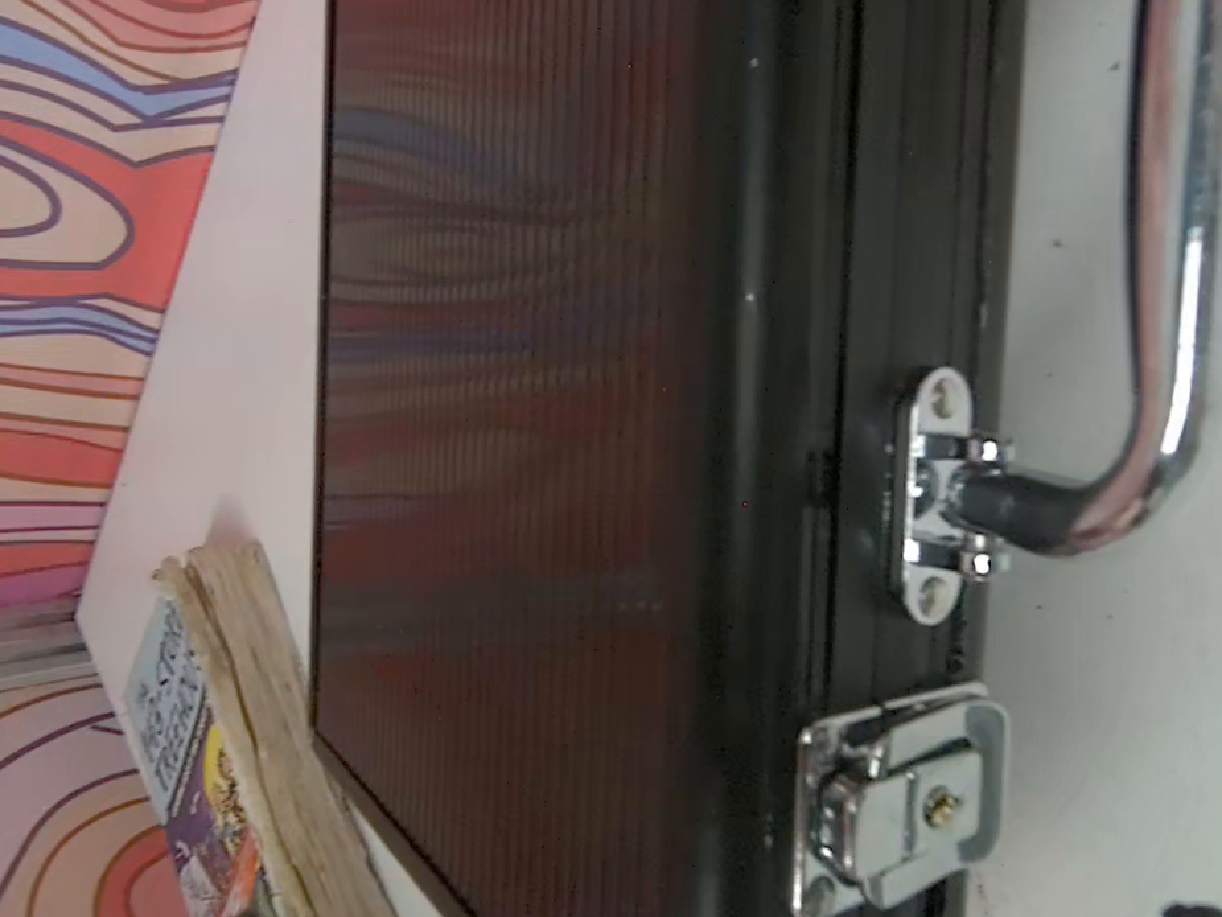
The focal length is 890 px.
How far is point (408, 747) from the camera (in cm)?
20.6
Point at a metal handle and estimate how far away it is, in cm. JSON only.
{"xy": [1053, 518], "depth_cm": 11.4}
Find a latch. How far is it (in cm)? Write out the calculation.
Position in the image: (904, 765)
Opposite edges: (879, 706), (917, 894)
Apparent span = √((917 − 879)² + (894 − 706)²) = 192 px
Real span ≈ 2.6 cm
Depth = focal length × real span ÷ apparent span = 890 × 2.6 ÷ 192 = 12.1 cm
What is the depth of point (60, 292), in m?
0.47
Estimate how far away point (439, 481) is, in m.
0.19
